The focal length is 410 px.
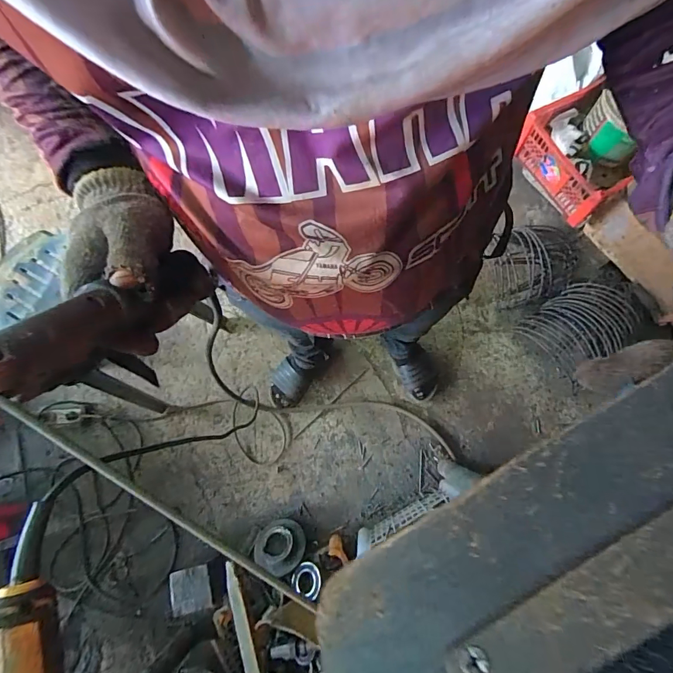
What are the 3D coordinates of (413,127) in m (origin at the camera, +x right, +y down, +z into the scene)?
(0.042, -0.113, 0.216)

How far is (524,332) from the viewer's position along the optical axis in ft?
3.898

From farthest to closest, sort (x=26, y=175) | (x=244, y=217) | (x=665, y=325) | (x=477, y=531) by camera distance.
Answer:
(x=26, y=175), (x=665, y=325), (x=244, y=217), (x=477, y=531)

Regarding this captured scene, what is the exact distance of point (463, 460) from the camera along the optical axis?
1.147 metres

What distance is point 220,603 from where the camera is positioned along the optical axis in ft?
3.405

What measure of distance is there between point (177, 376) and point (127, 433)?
20.3 centimetres

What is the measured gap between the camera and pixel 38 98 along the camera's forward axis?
316mm

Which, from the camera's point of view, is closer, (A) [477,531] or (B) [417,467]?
(A) [477,531]

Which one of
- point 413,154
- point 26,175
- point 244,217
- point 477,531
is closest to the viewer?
point 477,531

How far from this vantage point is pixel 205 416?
4.068 ft

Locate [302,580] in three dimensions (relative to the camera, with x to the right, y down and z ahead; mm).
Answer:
(-79, 613, 1041)

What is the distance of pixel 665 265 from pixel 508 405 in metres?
0.549

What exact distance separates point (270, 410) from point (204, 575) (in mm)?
433

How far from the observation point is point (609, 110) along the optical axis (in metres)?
0.983

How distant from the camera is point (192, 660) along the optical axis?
108.0cm

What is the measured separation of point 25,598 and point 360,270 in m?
0.304

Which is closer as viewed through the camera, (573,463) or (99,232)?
(573,463)

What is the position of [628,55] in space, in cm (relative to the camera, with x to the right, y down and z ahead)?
(18.2, -17.5, 23.8)

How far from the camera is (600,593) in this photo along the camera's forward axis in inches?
4.58

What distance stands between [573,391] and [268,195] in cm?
120.5

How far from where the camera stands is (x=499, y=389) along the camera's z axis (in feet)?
3.905

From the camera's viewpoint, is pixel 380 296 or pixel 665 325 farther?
pixel 665 325

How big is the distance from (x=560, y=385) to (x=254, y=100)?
49.75 inches
